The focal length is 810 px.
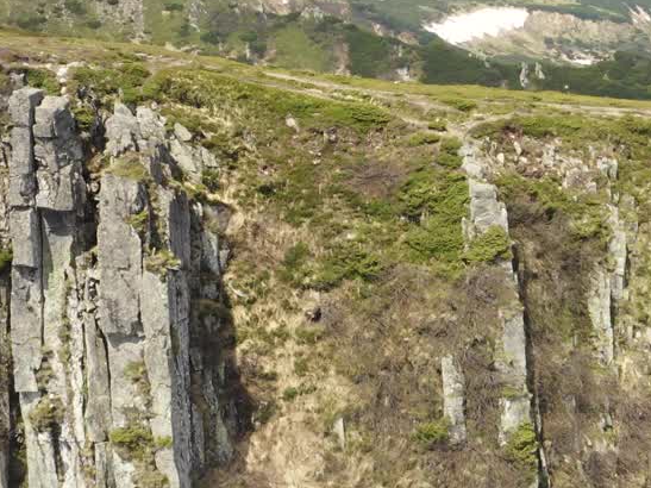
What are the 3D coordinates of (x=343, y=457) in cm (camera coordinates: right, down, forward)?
(131, 1289, 5095)

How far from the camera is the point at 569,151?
196 ft

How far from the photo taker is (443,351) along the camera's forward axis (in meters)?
51.3

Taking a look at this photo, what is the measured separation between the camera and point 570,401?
53511mm

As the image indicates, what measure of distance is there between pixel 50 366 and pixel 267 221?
1512 cm

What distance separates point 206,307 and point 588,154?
30029 mm

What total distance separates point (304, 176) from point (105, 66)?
16.6 m

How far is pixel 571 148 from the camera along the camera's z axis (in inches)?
2351

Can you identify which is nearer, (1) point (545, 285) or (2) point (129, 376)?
(2) point (129, 376)

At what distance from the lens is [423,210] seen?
55142mm

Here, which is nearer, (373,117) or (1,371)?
(1,371)

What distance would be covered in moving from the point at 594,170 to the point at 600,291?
9499 mm

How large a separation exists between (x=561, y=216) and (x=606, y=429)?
15.0 meters

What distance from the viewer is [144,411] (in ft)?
154

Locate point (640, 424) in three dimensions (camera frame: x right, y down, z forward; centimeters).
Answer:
(2152, 1241, 5370)

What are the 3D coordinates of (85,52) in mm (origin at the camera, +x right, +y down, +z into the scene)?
(-17593, -14395, 63417)

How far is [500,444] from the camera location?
165 feet

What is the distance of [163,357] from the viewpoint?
4651 cm

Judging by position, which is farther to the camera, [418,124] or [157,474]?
[418,124]

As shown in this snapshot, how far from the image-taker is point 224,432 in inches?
1988

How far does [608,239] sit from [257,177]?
2521 cm
